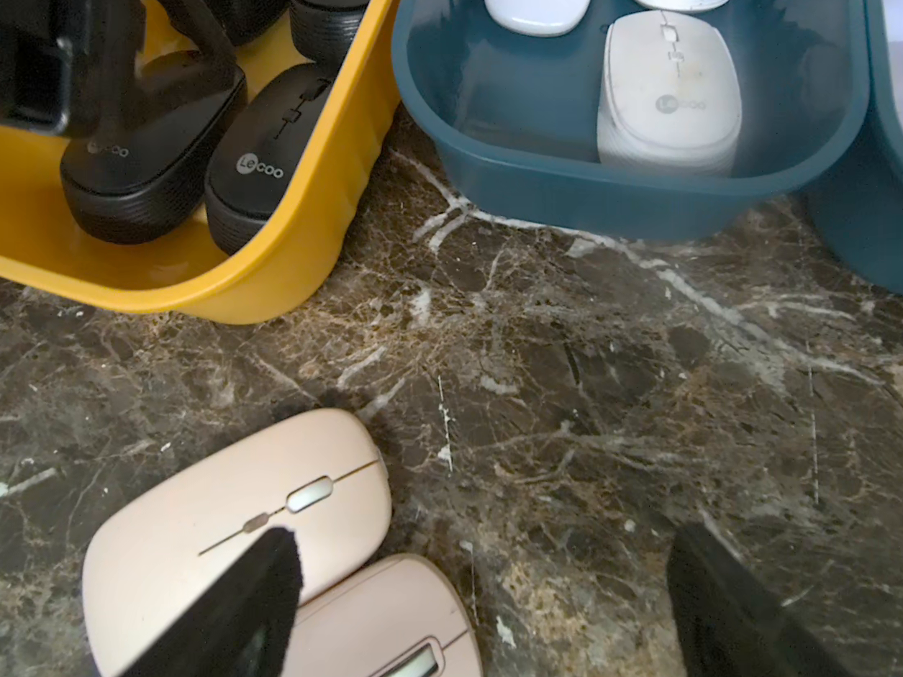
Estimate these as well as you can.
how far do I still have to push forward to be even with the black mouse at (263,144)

The black mouse at (263,144): 13.9 centimeters.

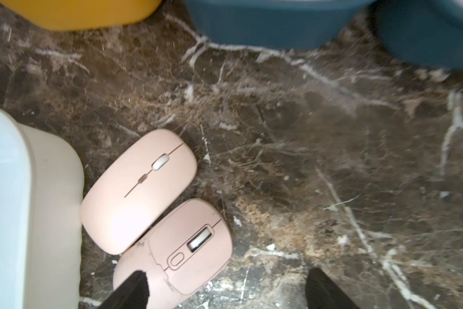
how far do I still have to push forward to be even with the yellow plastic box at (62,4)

The yellow plastic box at (62,4): 12.9 centimeters.

